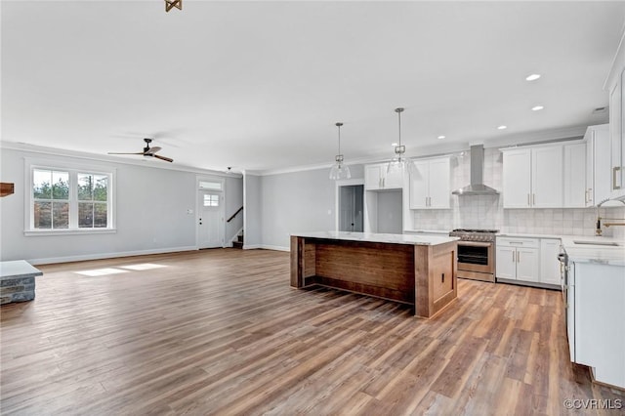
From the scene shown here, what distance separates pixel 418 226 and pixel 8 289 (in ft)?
22.5

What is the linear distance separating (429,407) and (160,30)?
327cm

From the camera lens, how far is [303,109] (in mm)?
4367

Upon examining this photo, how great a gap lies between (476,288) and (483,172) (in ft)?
7.60

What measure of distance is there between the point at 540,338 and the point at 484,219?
132 inches

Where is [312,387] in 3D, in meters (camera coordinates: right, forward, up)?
(0.00, 2.19, -1.23)

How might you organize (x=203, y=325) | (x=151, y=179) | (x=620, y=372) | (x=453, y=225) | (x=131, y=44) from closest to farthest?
(x=620, y=372)
(x=131, y=44)
(x=203, y=325)
(x=453, y=225)
(x=151, y=179)

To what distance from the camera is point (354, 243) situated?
4594 mm

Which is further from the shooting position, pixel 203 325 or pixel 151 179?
pixel 151 179

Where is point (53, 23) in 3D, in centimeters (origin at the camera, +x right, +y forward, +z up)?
(-195, 241, 139)

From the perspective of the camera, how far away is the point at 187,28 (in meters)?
2.46

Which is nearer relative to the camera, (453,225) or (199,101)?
(199,101)

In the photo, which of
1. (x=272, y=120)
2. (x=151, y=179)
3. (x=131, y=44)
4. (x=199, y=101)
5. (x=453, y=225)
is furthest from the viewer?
(x=151, y=179)

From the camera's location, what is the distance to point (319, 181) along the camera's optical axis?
9156 mm

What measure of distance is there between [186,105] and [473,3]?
3437 mm

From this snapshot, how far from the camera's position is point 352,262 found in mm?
4734

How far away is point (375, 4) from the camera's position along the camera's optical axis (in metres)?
2.17

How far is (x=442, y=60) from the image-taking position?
295 cm

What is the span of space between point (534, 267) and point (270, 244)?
290 inches

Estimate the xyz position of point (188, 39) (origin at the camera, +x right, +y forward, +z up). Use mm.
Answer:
(-1010, 2613, 1378)

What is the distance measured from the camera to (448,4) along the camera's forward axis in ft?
7.10

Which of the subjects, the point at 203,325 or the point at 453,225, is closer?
the point at 203,325

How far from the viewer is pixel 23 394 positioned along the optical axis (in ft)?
6.87
